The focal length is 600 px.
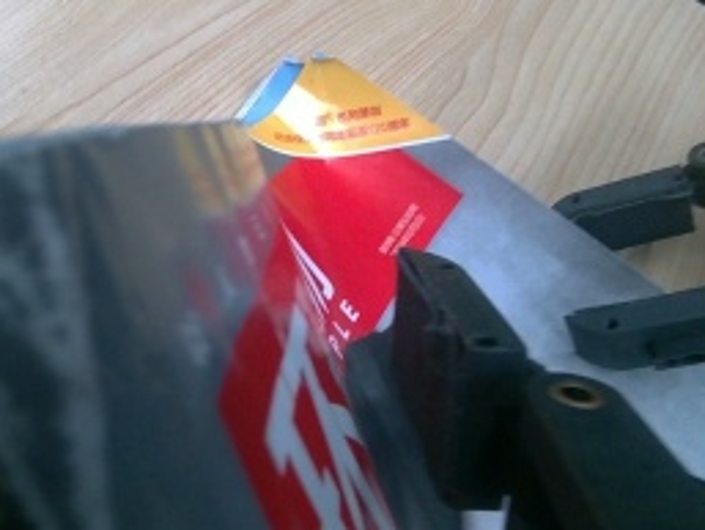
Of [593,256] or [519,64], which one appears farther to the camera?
[519,64]

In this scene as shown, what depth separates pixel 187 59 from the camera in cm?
19.8

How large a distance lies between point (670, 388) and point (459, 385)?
13.8 cm

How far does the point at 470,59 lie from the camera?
0.240 m

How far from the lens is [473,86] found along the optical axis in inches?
9.20

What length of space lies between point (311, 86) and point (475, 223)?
6.9cm

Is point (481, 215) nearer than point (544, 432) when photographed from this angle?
No

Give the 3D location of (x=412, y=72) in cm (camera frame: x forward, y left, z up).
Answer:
(22.7, -2.2, 7.2)

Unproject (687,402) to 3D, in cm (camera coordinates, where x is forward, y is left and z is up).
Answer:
(18.9, -9.7, -4.0)

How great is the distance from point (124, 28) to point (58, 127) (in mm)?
48

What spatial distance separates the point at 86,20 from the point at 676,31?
254 millimetres

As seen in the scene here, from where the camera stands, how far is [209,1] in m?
0.213

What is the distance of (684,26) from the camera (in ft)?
0.960

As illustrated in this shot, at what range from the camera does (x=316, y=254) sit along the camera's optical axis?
0.564ft

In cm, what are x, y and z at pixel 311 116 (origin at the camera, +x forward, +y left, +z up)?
(18.9, 1.4, 4.7)

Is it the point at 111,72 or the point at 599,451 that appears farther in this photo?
the point at 111,72

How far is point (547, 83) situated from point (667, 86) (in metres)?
0.059

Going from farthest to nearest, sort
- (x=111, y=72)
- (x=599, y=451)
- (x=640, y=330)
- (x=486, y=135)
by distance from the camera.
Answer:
(x=486, y=135)
(x=111, y=72)
(x=640, y=330)
(x=599, y=451)

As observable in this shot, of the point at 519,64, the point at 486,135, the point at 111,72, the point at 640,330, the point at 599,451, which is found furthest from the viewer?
the point at 519,64

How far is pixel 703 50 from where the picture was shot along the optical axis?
28.8 centimetres

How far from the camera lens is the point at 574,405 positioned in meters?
0.070

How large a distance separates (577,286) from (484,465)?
0.118 metres

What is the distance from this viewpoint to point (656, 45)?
279 millimetres
